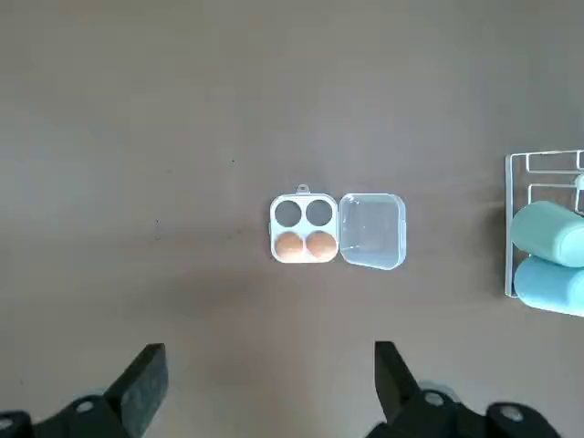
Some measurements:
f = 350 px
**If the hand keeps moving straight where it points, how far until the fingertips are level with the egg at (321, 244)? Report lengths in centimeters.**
about 36.7 cm

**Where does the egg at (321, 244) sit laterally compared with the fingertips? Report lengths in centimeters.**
right 4.9 cm

